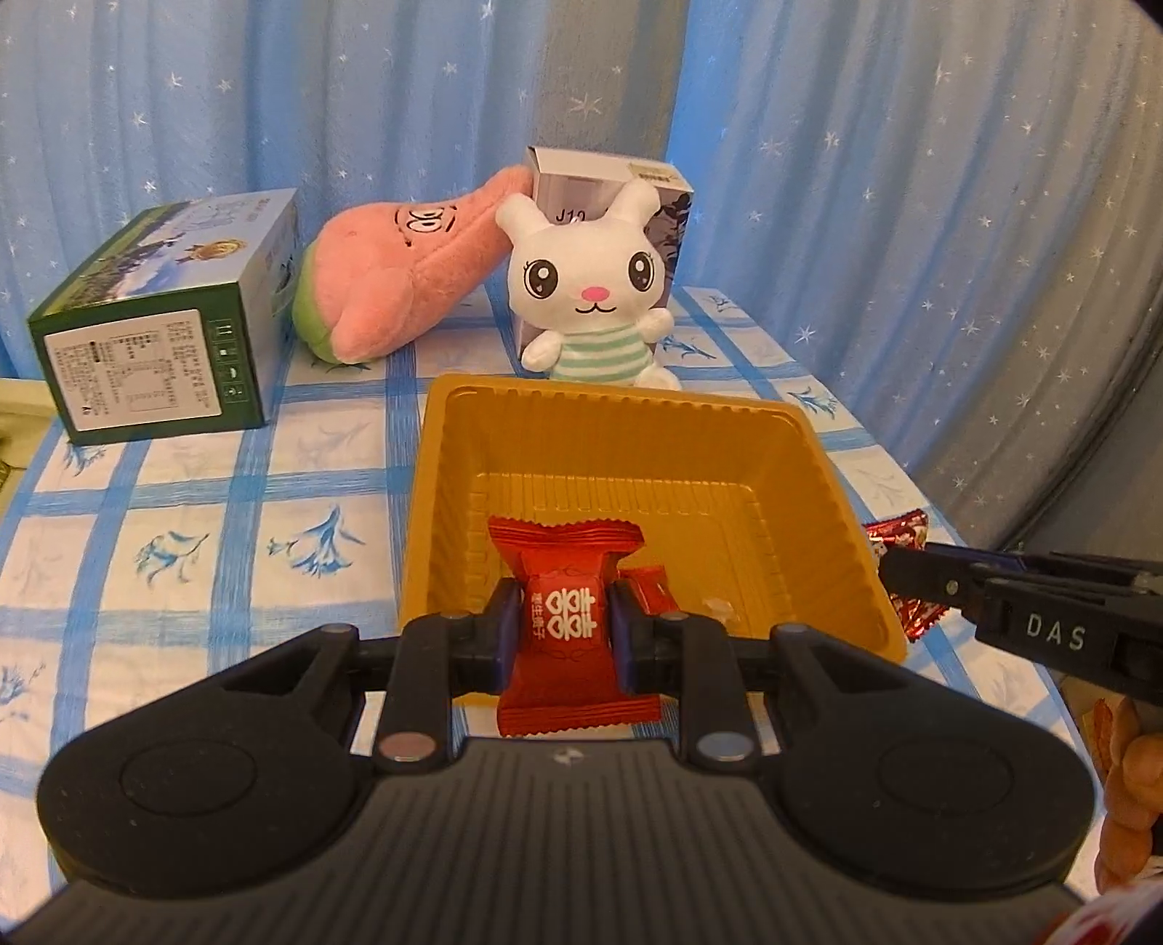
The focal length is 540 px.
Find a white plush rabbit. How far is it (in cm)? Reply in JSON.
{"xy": [587, 280], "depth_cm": 37.6}
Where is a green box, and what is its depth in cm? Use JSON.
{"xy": [163, 333], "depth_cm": 30.2}
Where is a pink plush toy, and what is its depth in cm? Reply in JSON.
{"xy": [385, 270], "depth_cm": 40.0}
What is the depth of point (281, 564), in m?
0.301
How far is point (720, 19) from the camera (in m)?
0.474
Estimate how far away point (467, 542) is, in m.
0.334
